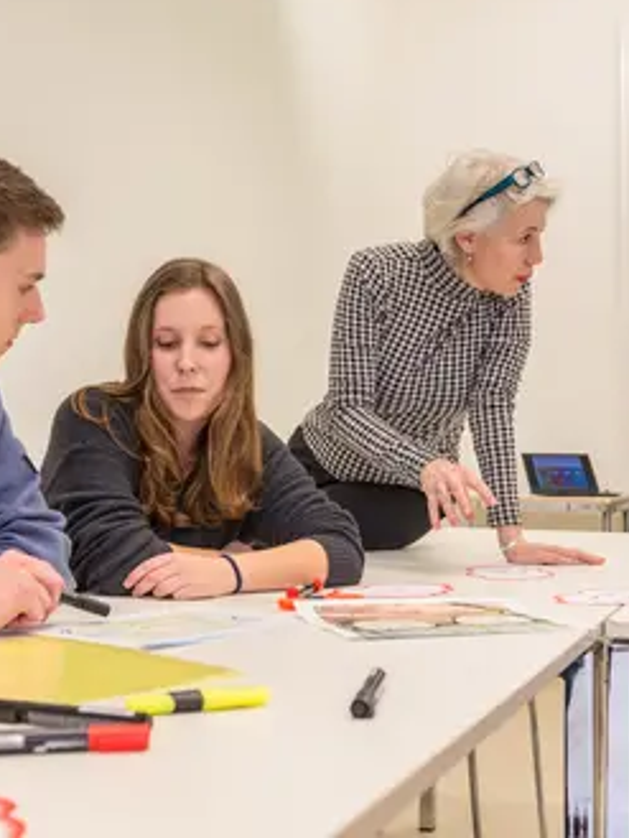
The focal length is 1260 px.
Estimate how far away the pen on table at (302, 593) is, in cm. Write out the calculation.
Edge pixels: (278, 608), (321, 581)
Real span across the line of sight: about 6.4 cm
Apparent span = sqrt((321 - 278)^2 + (608 - 581)^2) = 51 px
Depth = focal length * real span / apparent span = 1260 * 6.4 / 51 = 158.1 cm
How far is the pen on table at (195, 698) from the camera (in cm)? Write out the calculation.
Edge pixels: (121, 705), (269, 694)
Real span across the line of sight: about 11.2 cm
Apparent span = sqrt((269 - 121)^2 + (705 - 694)^2) = 148 px
Depth = focal length * real span / apparent span = 1260 * 11.2 / 148 = 95.4 cm
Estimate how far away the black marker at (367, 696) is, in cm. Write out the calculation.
Edge pixels: (375, 667), (359, 720)
Real span across the line of sight: about 4.2 cm
Apparent span = sqrt((375 - 359)^2 + (720 - 667)^2) = 55 px
Depth = focal length * real span / apparent span = 1260 * 4.2 / 55 = 96.2 cm
